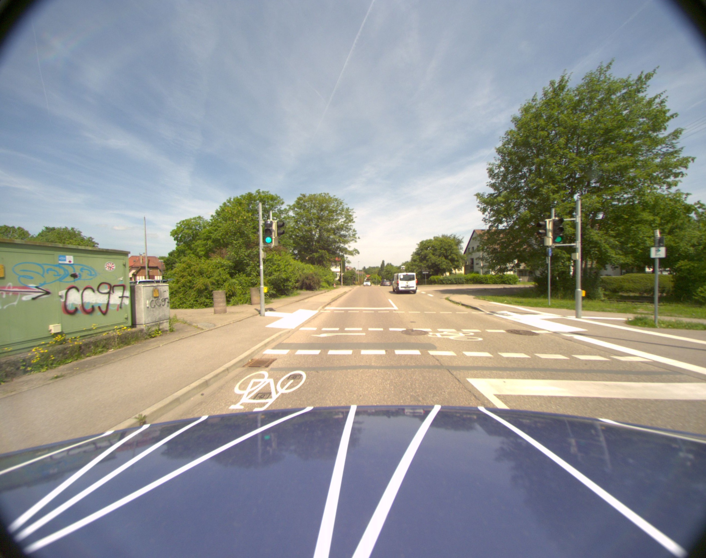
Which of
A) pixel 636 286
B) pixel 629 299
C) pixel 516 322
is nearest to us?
pixel 516 322

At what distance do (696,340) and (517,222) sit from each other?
522 inches

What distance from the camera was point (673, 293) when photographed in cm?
1547

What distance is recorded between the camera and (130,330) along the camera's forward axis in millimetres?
6099

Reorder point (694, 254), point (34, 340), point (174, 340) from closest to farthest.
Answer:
point (34, 340), point (174, 340), point (694, 254)

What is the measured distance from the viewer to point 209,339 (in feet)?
21.2

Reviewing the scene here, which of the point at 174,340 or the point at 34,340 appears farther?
the point at 174,340

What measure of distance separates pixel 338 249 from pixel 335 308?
28.3 metres

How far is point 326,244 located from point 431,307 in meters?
30.6

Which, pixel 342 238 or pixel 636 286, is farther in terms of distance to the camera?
pixel 342 238

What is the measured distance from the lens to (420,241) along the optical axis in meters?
50.5

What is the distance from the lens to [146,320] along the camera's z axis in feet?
20.5

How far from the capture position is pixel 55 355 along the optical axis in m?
4.17

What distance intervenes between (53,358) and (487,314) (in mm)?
12829

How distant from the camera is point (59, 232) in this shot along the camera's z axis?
2303 inches

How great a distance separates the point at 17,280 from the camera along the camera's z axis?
157 inches

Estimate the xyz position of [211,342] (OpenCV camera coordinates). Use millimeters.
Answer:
(-3495, 1480, 6053)

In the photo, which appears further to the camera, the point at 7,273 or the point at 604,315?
the point at 604,315

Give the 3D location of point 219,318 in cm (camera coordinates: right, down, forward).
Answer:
(-533, 145, 978)

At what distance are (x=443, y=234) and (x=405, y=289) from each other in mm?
40642

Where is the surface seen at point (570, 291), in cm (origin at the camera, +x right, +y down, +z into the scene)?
(1445, 64, 1658)

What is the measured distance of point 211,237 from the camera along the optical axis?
150 ft

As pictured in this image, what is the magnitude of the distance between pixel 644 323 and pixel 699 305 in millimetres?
11051
